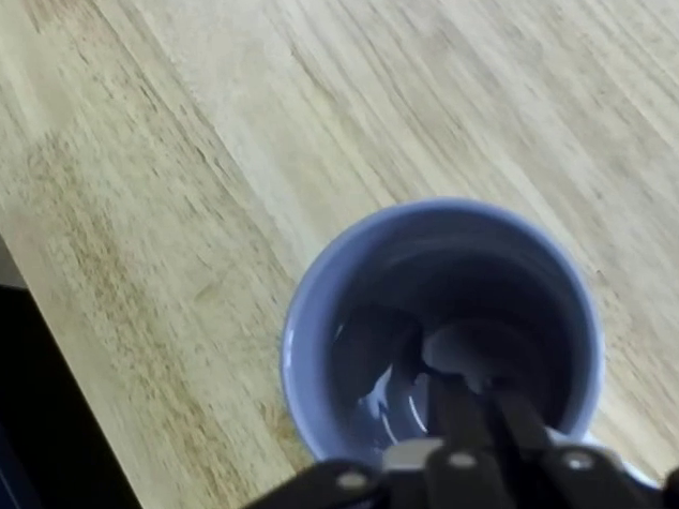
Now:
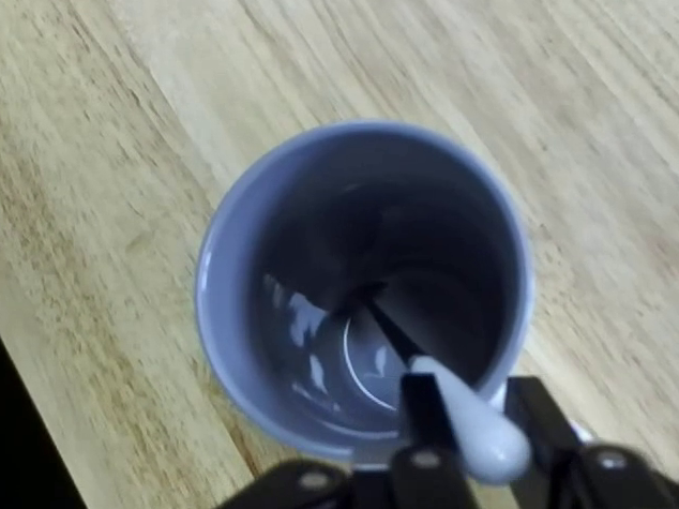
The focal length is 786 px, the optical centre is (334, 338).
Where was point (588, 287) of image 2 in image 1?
[646, 331]
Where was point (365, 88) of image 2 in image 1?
[423, 142]
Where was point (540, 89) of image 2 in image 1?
[593, 139]
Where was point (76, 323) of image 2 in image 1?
[149, 369]
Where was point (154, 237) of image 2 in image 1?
[222, 287]
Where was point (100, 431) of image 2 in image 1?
[173, 473]
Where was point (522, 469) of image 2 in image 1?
moved
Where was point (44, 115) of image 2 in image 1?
[115, 172]
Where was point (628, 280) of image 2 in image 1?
out of view
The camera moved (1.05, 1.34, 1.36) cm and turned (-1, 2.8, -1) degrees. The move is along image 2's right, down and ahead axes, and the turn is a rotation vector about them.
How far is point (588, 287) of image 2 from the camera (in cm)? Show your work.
In image 1: (646, 331)
Lens distortion: small
Without the rotation = (646, 331) rotated by (1, -2.8, 1) degrees = (603, 323)
Disparity in y = 323 - 287 = 36 px
Pixels from centre = 323 - 338 = -15 px
Depth = (focal length * move down - pixels from centre * move ahead) / disparity = (786 * 1.34 - (-15) * 1.36) / 36 = (1053.24 - (-20.4)) / 36 = 1073.64 / 36 = 29.8 cm
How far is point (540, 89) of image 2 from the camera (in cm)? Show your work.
In image 1: (593, 139)
Lens distortion: small
Without the rotation = (593, 139) rotated by (1, -2.8, 1) degrees = (556, 132)
Disparity in y = 132 - 89 = 43 px
Pixels from centre = 132 - 338 = -206 px
Depth = (focal length * move down - pixels from centre * move ahead) / disparity = (786 * 1.34 - (-206) * 1.36) / 43 = (1053.24 - (-280.16)) / 43 = 1333.4 / 43 = 31.0 cm
